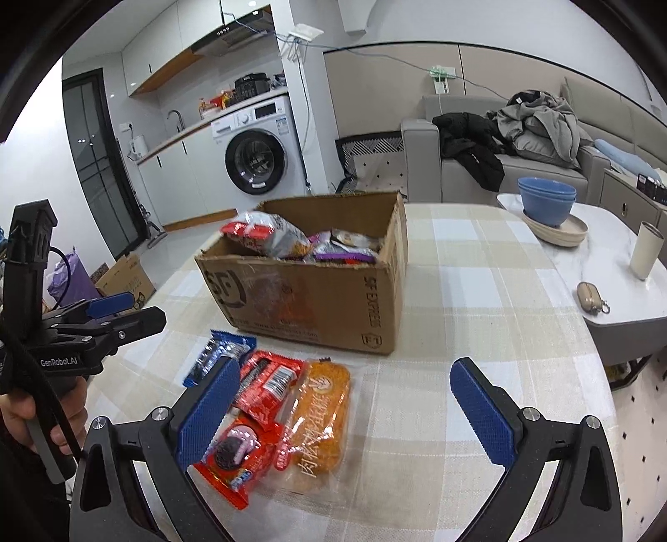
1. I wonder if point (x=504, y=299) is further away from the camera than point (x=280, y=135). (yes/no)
No
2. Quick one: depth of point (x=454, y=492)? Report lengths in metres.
0.127 m
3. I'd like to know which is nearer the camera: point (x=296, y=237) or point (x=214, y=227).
Point (x=296, y=237)
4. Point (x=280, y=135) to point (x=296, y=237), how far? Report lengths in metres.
1.488 m
